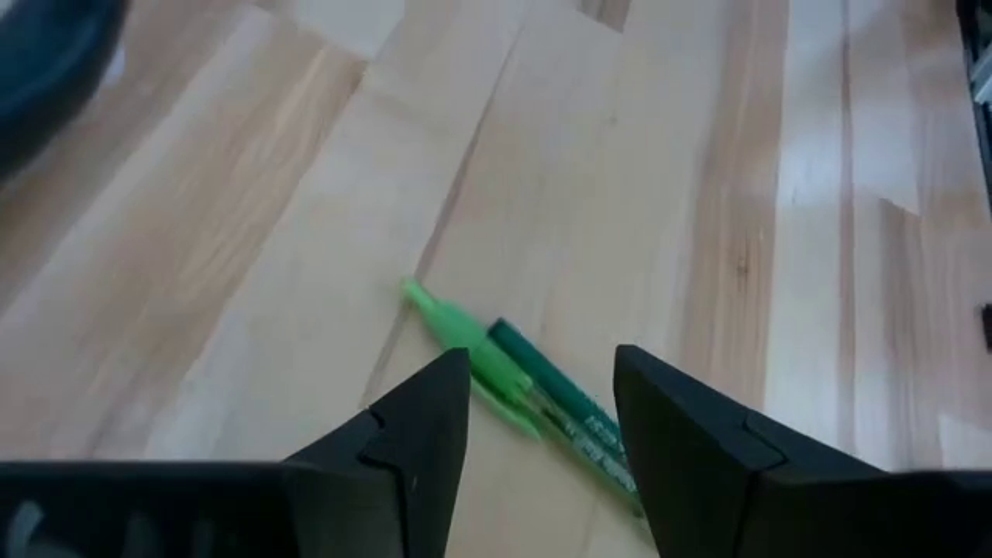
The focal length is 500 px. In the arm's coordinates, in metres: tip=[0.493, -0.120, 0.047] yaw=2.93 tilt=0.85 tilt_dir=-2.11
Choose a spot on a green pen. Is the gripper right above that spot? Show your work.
Green pen: at (515, 397)
Going straight down, the gripper lands at: (484, 408)
Offset right in the picture ≈ 0.009 m
Offset up in the picture ≈ 0.003 m
Picture right, in the arm's axes = (cos(yaw), sin(yaw)) = (cos(2.93), sin(2.93)) = (-0.978, 0.210)
Picture up, in the arm's axes = (-sin(yaw), cos(yaw)) = (-0.210, -0.978)
Move = offset right * picture right + offset up * picture up = 0.009 * (-0.978, 0.210) + 0.003 * (-0.210, -0.978) = (-0.009, -0.001) m
New position = tip + move = (0.493, -0.120) + (-0.009, -0.001) = (0.484, -0.121) m
Distance to move = sqrt((-0.009)^2 + (-0.001)^2) = 0.009 m
Lined up (within 0.02 m)? 0.009 < 0.02, so yes
